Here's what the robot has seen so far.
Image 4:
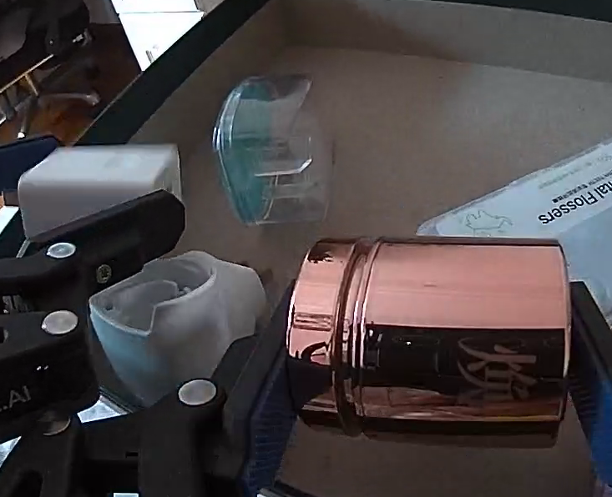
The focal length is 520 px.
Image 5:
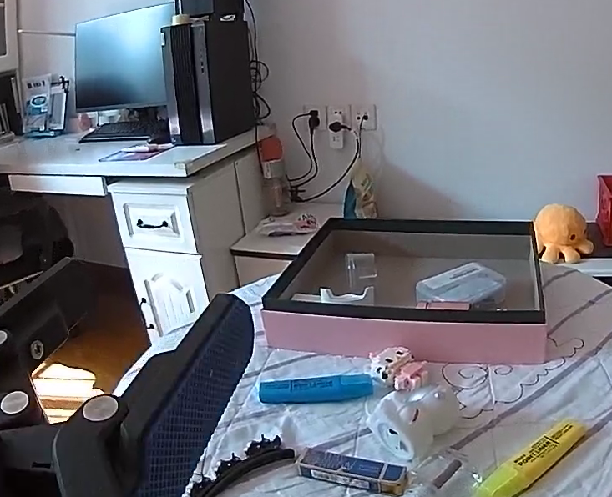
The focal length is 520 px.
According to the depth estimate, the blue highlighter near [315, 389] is 45 centimeters from the camera.
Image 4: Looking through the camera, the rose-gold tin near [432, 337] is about 9 centimeters away.
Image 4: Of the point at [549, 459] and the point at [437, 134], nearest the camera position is the point at [549, 459].
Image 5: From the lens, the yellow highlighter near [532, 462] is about 33 centimeters away.
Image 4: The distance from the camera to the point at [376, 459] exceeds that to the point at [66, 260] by 4 centimeters.
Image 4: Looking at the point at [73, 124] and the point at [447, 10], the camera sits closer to the point at [447, 10].
